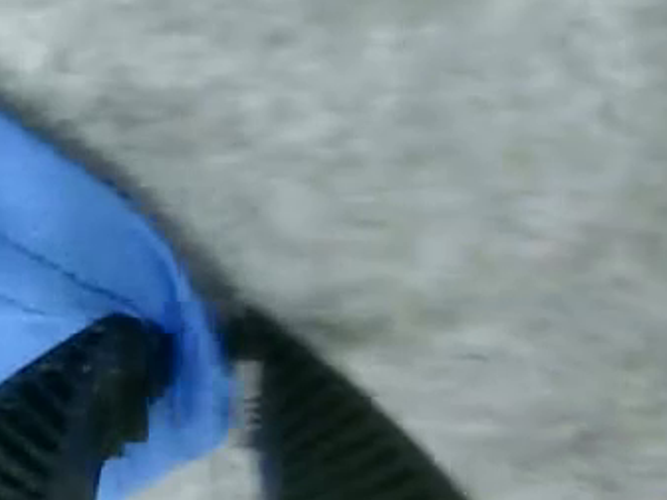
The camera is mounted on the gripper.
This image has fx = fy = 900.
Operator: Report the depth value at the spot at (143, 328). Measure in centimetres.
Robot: 13.8
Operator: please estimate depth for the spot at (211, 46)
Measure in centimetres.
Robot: 13.3
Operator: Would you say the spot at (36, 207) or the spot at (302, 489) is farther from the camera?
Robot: spot at (36, 207)
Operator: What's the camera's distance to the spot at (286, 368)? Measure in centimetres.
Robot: 12.4
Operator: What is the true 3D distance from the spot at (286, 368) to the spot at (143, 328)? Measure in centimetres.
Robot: 2.7
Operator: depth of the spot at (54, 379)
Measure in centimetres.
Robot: 11.6
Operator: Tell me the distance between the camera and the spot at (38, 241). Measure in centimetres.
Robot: 13.5
